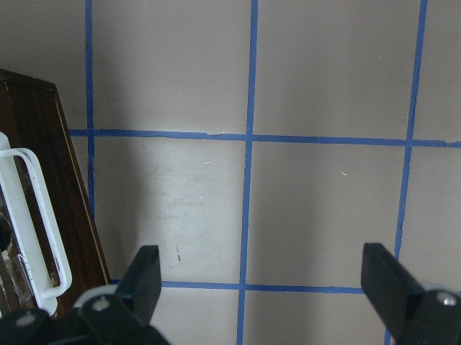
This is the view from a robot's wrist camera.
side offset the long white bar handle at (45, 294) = Left: 8.6 inches.
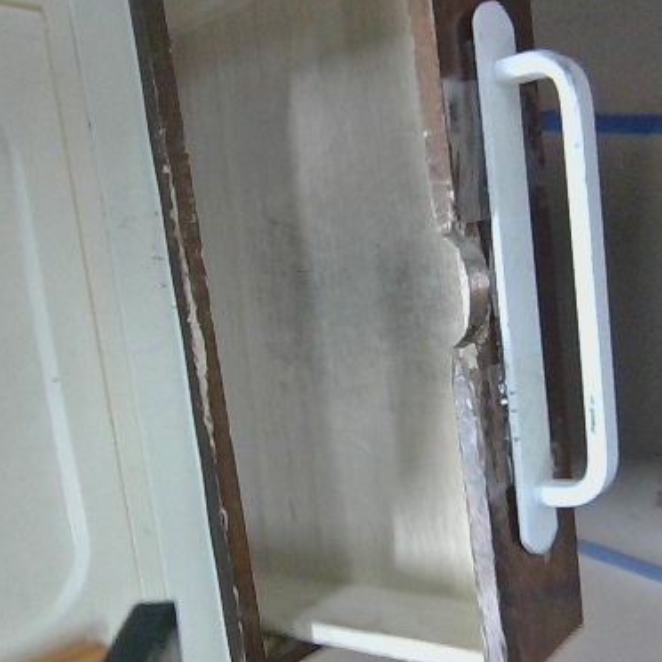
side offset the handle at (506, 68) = Right: 1.3 inches.
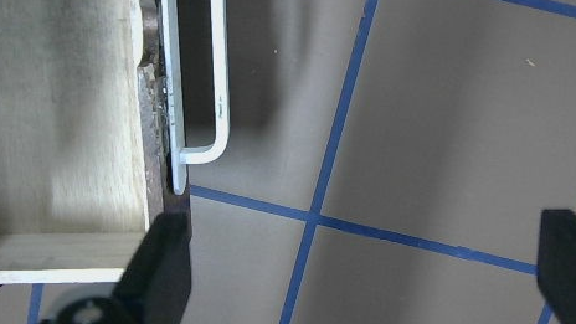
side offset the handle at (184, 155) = Left: 3.9 inches.
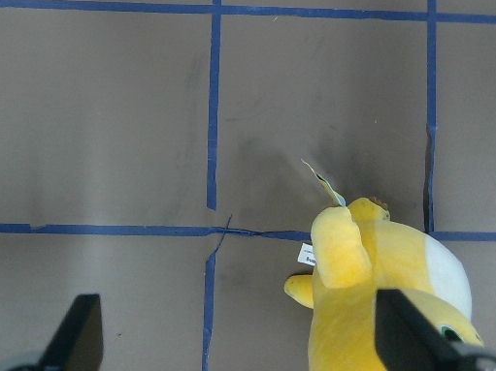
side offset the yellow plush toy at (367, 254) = Right: 4.7 inches.
